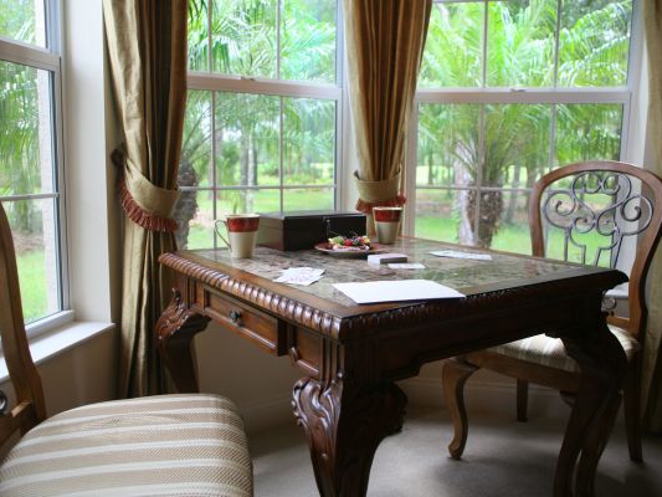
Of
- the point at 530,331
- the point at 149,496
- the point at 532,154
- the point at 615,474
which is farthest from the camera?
the point at 532,154

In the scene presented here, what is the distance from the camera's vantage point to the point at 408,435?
246cm

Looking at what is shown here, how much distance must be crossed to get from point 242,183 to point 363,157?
0.53m

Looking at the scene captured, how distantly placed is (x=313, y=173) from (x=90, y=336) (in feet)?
3.98

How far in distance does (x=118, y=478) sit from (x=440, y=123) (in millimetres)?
2132

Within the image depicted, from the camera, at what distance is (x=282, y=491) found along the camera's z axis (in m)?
1.98

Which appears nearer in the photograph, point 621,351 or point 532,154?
point 621,351

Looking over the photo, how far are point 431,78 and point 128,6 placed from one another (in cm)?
141

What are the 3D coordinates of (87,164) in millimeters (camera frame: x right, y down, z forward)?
(-841, -290, 1947)

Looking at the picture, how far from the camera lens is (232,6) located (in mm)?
2285

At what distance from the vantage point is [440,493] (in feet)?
6.58

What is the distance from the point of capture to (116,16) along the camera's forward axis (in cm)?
182

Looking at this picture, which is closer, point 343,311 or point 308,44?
point 343,311

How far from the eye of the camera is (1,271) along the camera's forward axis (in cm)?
120

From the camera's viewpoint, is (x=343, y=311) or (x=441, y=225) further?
(x=441, y=225)

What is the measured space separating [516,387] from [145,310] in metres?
1.72

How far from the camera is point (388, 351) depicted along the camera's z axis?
1168mm

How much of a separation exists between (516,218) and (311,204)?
0.96 meters

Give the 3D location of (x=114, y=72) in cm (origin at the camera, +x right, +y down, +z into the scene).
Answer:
(-72, -59, 189)

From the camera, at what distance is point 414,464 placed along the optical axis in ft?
7.25

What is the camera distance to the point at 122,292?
6.68 feet

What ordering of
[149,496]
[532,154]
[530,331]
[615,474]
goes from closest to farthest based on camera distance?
1. [149,496]
2. [530,331]
3. [615,474]
4. [532,154]

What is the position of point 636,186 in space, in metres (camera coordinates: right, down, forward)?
(1.35, -0.27, 2.56)
